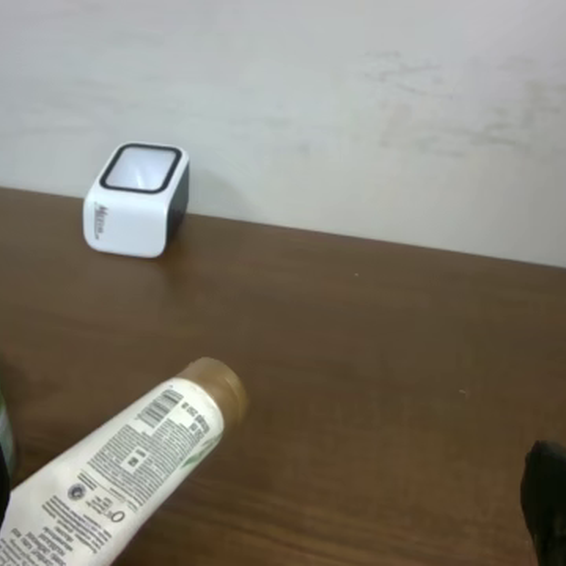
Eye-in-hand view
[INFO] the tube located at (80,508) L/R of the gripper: left
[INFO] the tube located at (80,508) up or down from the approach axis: down
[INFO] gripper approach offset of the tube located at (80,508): 9.9 cm
